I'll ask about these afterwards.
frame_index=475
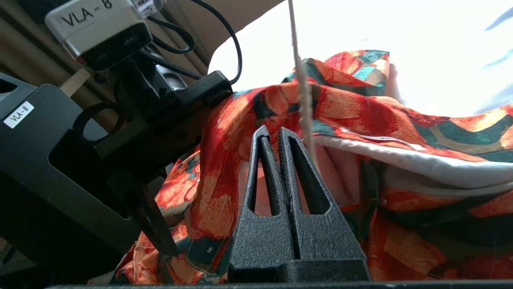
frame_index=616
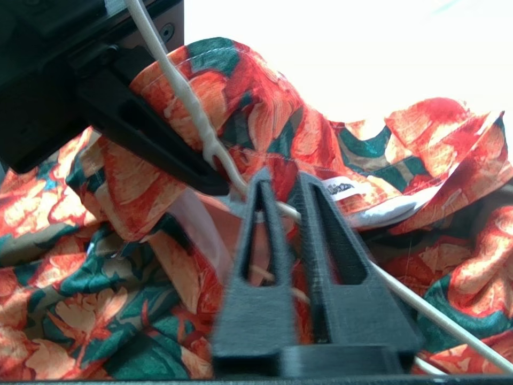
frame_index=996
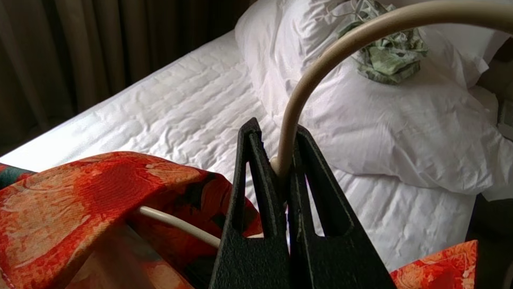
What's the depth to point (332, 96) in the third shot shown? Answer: 110 cm
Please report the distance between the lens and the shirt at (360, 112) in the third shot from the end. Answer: 22 cm
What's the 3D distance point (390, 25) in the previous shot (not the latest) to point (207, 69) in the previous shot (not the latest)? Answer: 34 cm
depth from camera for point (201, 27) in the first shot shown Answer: 145 cm
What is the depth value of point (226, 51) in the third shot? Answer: 149 cm
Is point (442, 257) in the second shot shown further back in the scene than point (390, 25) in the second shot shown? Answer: no
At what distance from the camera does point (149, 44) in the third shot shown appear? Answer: 209 cm
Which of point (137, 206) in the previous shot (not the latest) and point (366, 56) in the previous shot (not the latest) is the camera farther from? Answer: point (366, 56) in the previous shot (not the latest)
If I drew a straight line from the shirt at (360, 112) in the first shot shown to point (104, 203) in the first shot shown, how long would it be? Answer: 35 cm
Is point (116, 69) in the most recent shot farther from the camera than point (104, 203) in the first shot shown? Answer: yes
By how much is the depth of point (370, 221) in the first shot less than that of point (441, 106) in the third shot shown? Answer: 88 cm
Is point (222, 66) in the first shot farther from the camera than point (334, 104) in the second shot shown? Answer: yes
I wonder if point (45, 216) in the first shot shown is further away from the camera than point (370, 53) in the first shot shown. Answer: no
